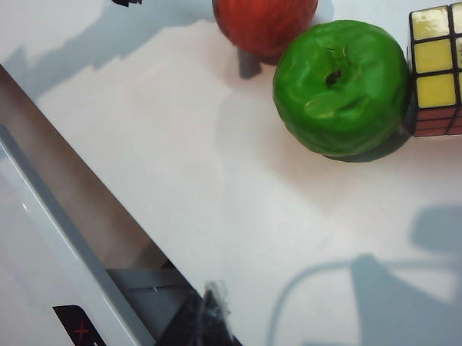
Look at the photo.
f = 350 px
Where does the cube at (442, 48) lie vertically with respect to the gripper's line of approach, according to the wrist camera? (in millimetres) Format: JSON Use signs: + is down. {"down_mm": -37}
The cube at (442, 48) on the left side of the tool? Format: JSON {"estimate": false}
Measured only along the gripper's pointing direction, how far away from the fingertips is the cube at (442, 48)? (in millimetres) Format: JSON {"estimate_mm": 123}
